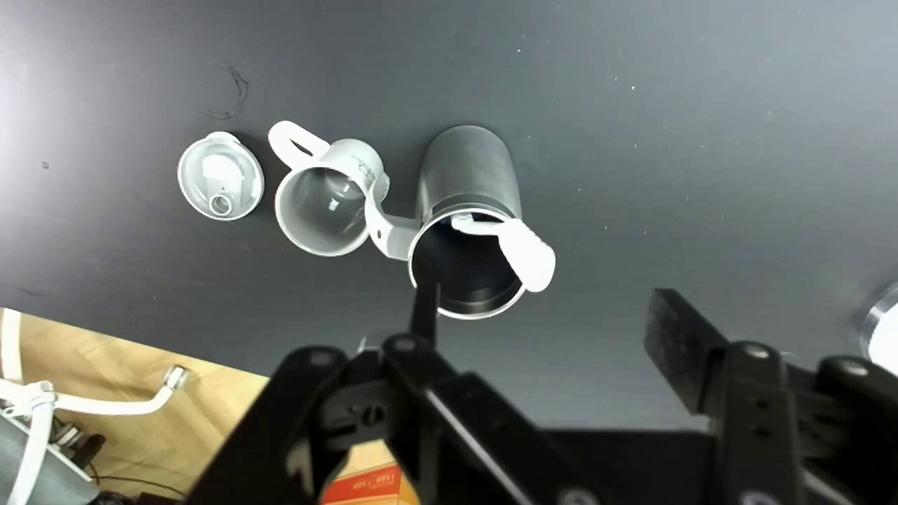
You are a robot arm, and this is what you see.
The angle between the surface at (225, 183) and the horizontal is 4°.
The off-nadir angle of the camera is 25°.
